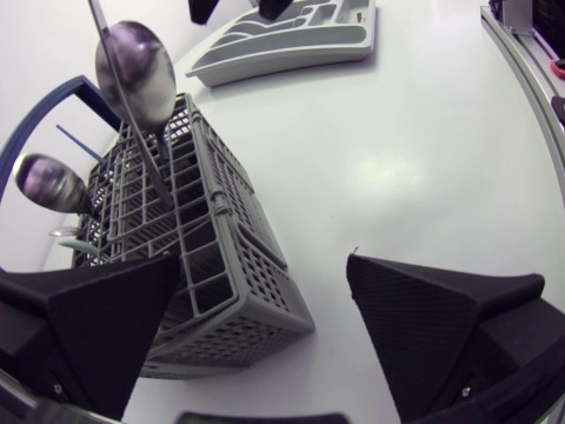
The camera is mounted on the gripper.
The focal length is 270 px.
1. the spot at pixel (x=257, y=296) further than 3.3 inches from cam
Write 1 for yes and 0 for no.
1
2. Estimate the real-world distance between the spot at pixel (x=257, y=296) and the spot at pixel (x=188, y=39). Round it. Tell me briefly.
41 inches or so.
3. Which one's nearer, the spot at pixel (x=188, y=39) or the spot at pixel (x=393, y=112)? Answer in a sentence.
The spot at pixel (x=393, y=112) is closest.
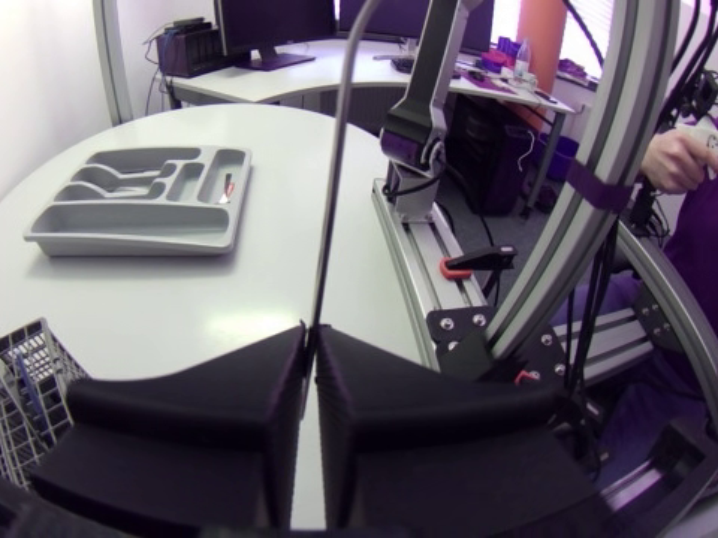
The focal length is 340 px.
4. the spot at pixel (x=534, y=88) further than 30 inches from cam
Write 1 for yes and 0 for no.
1
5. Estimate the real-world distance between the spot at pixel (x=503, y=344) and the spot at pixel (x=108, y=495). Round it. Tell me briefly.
11 inches or so.
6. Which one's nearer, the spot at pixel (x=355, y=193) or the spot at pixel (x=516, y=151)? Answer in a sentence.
The spot at pixel (x=355, y=193) is closest.
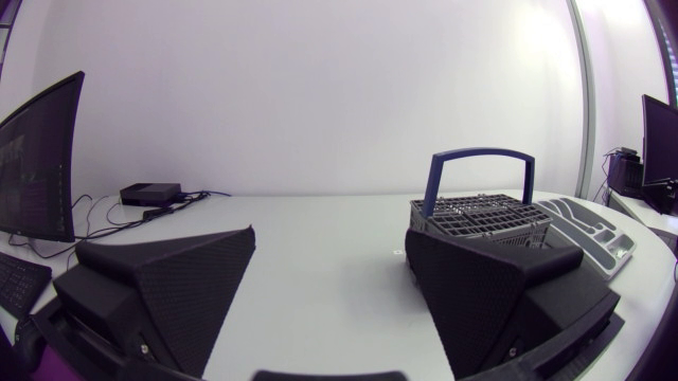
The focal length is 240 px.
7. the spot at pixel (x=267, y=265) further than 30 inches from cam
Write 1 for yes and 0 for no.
0
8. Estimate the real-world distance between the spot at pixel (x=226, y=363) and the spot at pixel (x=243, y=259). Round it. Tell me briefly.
9 inches or so.
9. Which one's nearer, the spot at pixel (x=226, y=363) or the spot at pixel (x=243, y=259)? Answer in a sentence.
The spot at pixel (x=243, y=259) is closest.
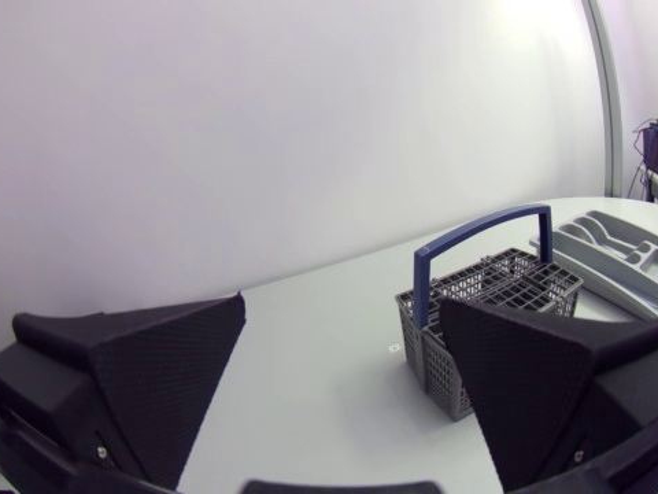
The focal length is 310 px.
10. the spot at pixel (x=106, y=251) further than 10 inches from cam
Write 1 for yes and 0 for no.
1
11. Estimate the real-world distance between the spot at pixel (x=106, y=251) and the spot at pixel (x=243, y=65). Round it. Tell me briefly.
24 inches or so.
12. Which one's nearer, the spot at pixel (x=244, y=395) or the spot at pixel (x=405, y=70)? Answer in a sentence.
The spot at pixel (x=244, y=395) is closest.
